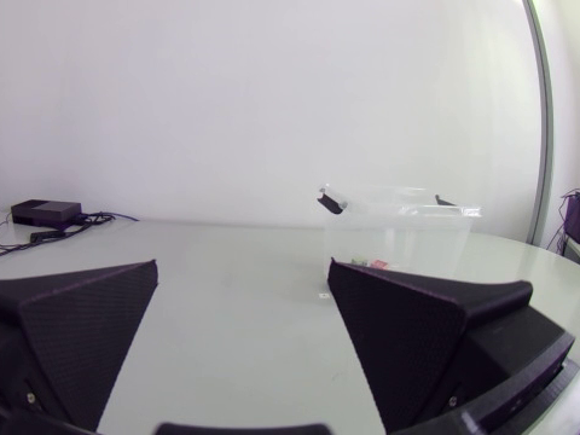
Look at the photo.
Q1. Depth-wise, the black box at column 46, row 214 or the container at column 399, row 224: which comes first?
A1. The container.

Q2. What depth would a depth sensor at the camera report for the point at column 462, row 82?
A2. 31.4 inches.

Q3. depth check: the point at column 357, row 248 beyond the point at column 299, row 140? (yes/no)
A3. No.

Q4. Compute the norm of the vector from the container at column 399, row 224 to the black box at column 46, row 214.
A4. 33.9 inches.

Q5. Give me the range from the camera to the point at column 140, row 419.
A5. 7.1 inches.

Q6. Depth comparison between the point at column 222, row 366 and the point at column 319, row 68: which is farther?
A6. The point at column 319, row 68.

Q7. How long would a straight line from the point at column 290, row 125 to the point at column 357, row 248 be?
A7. 18.7 inches.

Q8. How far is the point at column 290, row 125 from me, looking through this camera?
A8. 29.8 inches.

